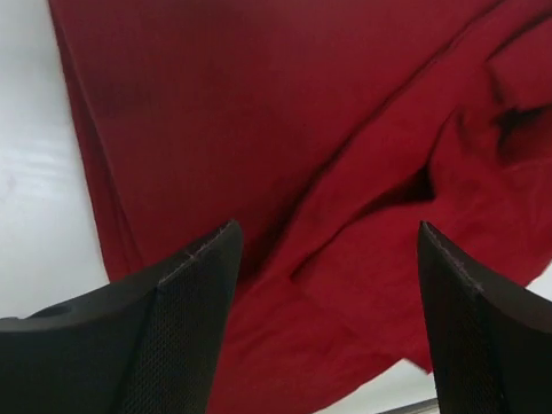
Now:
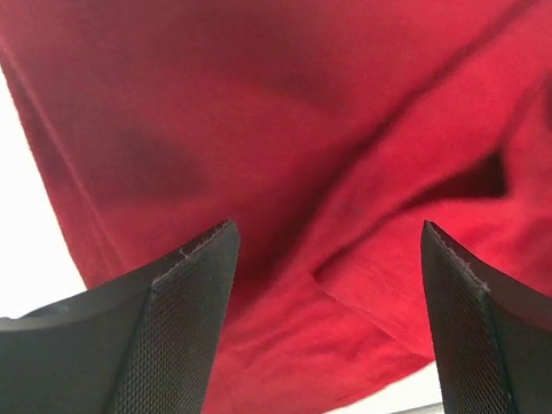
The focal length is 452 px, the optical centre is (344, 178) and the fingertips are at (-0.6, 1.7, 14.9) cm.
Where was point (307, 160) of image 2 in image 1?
[283, 179]
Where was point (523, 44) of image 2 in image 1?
[436, 87]
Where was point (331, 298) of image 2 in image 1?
[306, 299]
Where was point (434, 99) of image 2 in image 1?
[375, 129]
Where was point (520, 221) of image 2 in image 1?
[449, 225]
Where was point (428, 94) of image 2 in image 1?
[371, 125]
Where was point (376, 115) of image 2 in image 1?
[333, 142]
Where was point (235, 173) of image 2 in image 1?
[228, 190]
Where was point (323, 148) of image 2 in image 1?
[293, 171]
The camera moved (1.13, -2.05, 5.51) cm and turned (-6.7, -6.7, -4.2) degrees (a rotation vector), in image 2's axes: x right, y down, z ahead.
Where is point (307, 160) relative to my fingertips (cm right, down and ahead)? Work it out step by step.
Match in image 1: (283, 179)
Lens distortion: small
Without the rotation = (283, 179) rotated by (6.7, 6.7, 4.2) degrees = (338, 124)
Shift in y = 124 - 160 = -36 px
Pixels from centre = 124 - 178 = -54 px
Depth = (focal length · move down - pixels from centre · move ahead) / shift = (452 · (-2.05) - (-54) · 5.51) / (-36) = (-926.6 - (-297.54)) / (-36) = -629.06 / (-36) = 17.5 cm
Right of the camera = (x - centre x) · depth / focal length = (307 - 344) · 17.5 / 452 = -1.4 cm
Down from the camera = (y - centre y) · depth / focal length = (160 - 178) · 17.5 / 452 = -0.7 cm
From the fingertips = (right, down, depth) - fingertips = (-1.4, -0.7, 17.5) - (-0.6, 1.7, 14.9) = (-0.8, -2.4, 2.6) cm
Would the fingertips close on that exact spot? no
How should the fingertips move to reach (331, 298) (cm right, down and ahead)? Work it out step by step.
Match in image 1: (306, 299)
Lens distortion: small
Without the rotation = (306, 299) rotated by (6.7, 6.7, 4.2) degrees = (353, 242)
Shift in y = 242 - 298 = -56 px
Pixels from centre = 242 - 178 = 64 px
Depth = (focal length · move down - pixels from centre · move ahead) / shift = (452 · (-2.05) - 64 · 5.51) / (-56) = (-926.6 - 352.64) / (-56) = -1279.24 / (-56) = 22.8 cm
Right of the camera = (x - centre x) · depth / focal length = (331 - 344) · 22.8 / 452 = -0.7 cm
Down from the camera = (y - centre y) · depth / focal length = (298 - 178) · 22.8 / 452 = 6.1 cm
From the fingertips = (right, down, depth) - fingertips = (-0.7, 6.1, 22.8) - (-0.6, 1.7, 14.9) = (-0.1, 4.4, 7.9) cm
Would the fingertips close on that exact spot? no
